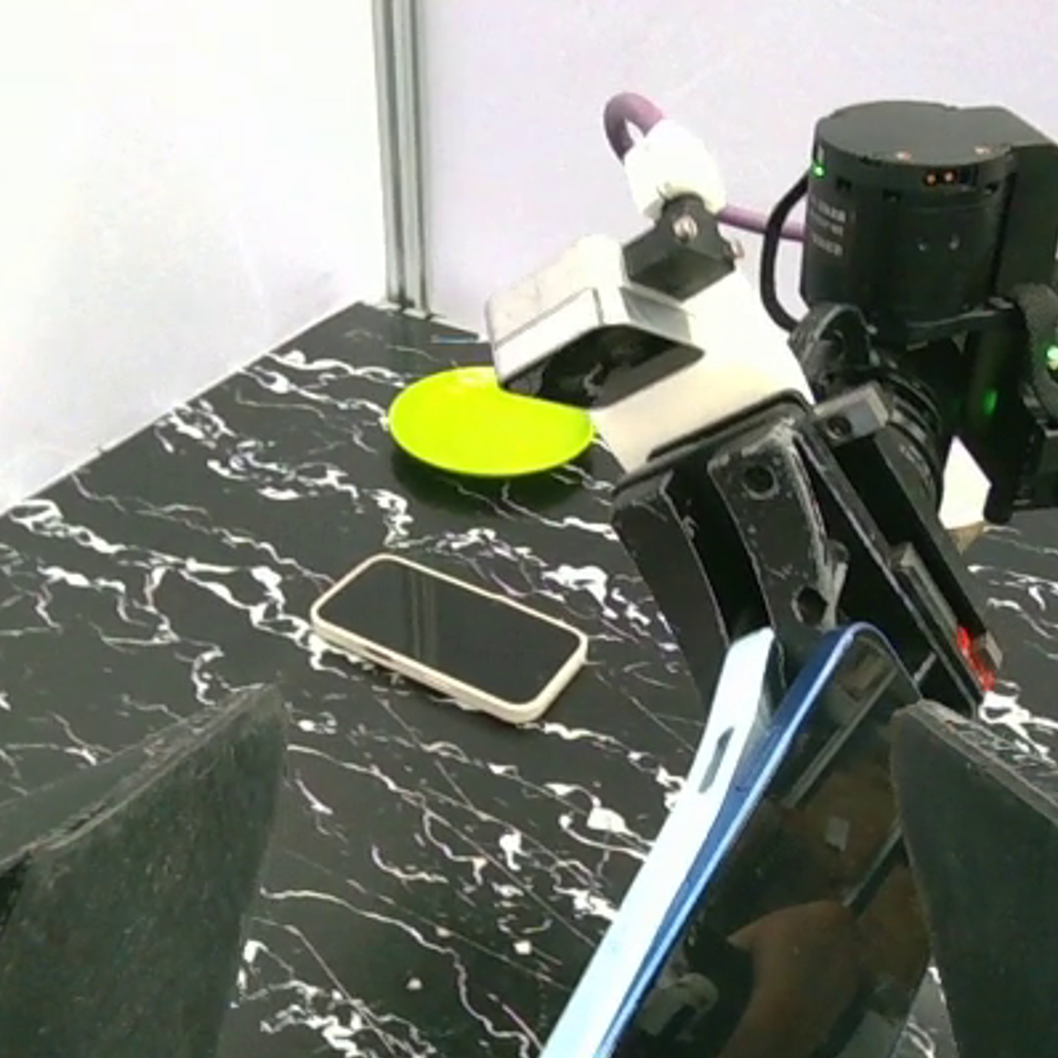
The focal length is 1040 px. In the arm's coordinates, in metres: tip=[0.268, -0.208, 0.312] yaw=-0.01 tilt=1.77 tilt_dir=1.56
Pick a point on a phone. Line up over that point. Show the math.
Phone: at (461, 639)
Spot straight below the gripper: (577, 960)
Error right in the image ≈ -0.065 m
Error up in the image ≈ 0.344 m
Image right, in the arm's axes = (cos(yaw), sin(yaw)) = (cos(-0.01), sin(-0.01)) = (1.000, -0.010)
Image up, in the arm's axes = (-sin(yaw), cos(yaw)) = (0.010, 1.000)
Move = error right × image right + error up × image up = -0.065 × (1.000, -0.010) + 0.344 × (0.010, 1.000) = (-0.062, 0.345) m
New position = tip + move = (0.268, -0.208) + (-0.062, 0.345) = (0.206, 0.137) m
Distance to move = √((-0.062)² + 0.345²) = 0.351 m
Lined up already (within 0.02 m)? 0.351 ≥ 0.02, so no
